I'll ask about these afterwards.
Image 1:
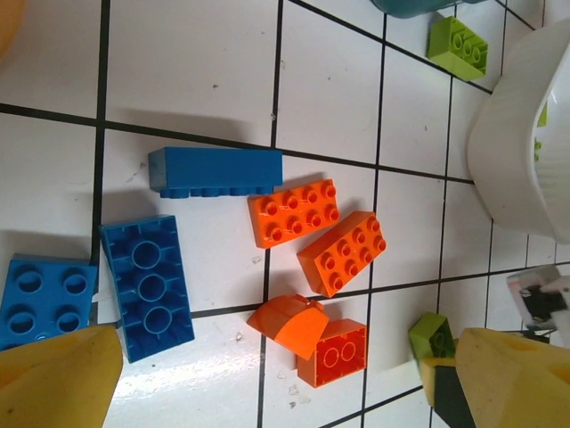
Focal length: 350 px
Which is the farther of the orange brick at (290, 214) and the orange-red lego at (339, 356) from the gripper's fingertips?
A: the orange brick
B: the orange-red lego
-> B
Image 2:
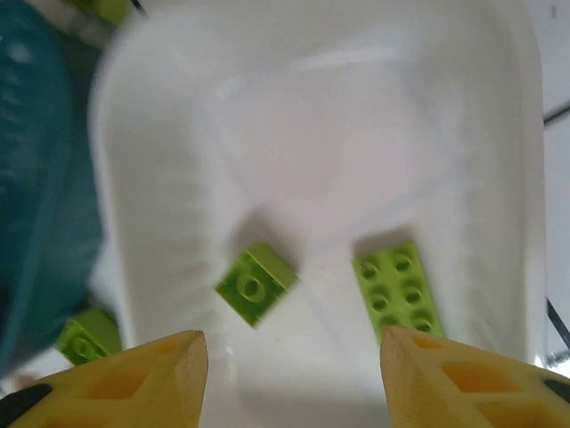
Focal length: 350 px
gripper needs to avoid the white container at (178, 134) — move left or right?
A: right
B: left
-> A
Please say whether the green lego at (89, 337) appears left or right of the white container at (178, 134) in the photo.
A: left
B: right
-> A
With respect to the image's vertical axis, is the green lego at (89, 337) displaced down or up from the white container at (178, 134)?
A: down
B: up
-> A
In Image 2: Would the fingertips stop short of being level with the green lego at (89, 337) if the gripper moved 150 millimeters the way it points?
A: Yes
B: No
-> B
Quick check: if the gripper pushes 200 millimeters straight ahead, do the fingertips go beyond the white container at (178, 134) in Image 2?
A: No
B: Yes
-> B
